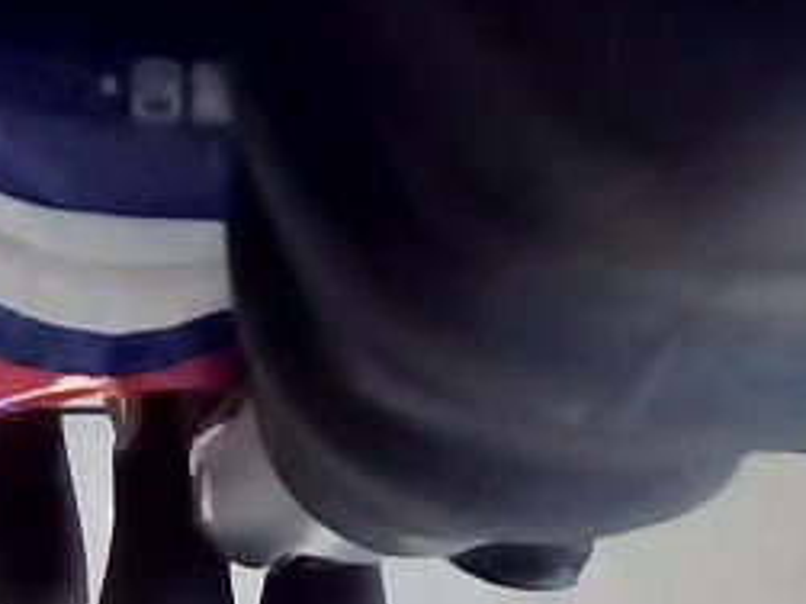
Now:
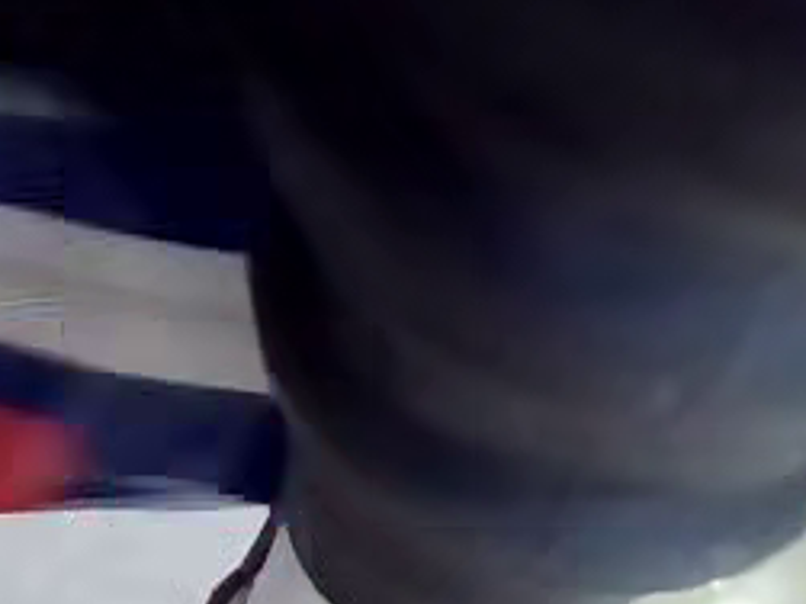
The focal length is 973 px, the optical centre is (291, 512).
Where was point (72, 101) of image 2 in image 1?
moved
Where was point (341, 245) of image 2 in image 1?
on the gripper
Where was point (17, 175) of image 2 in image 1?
moved
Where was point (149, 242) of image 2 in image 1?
moved
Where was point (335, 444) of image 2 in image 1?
on the gripper
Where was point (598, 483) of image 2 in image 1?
on the gripper
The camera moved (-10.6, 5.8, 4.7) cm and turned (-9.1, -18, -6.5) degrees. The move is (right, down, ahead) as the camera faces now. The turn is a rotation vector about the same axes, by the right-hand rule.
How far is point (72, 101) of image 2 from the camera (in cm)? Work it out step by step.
In image 1: it moved, so can't triangulate
Estimated depth ≈ 7.7 cm
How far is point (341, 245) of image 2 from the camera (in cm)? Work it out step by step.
In image 1: it moves with the camera, so can't triangulate
Estimated depth ≈ 6.2 cm
